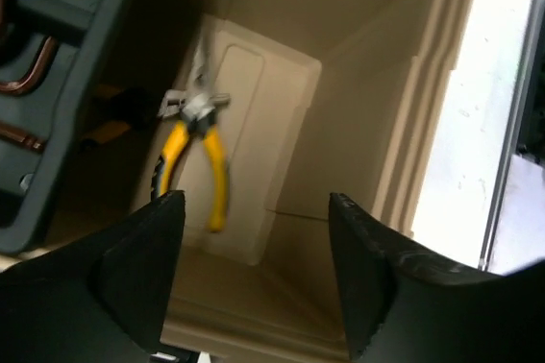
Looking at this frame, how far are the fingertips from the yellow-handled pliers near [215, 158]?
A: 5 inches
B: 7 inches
B
